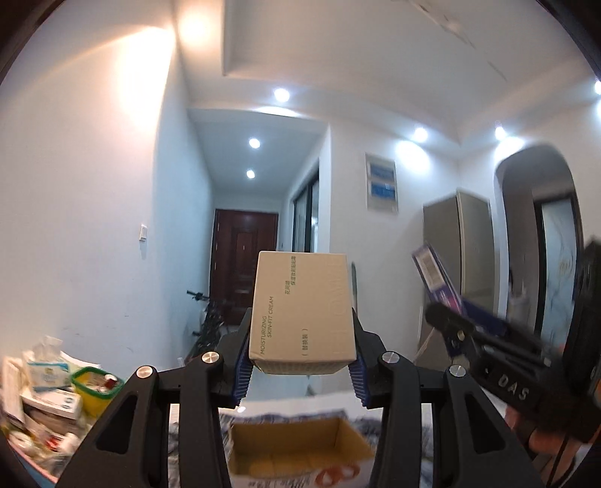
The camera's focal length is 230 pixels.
- closest to cam between the open cardboard box at (296, 451) and the beige skin-cream box at (302, 314)?
- the beige skin-cream box
- does the camera sit more than 9 centimeters from the carton at (437, 282)
True or false?
- true
- Which is nearest the camera out of the point at (266, 337) and the point at (323, 196)?
- the point at (266, 337)
- I need to know which of the point at (165, 307) and the point at (136, 284) is farther from the camera.
- the point at (165, 307)
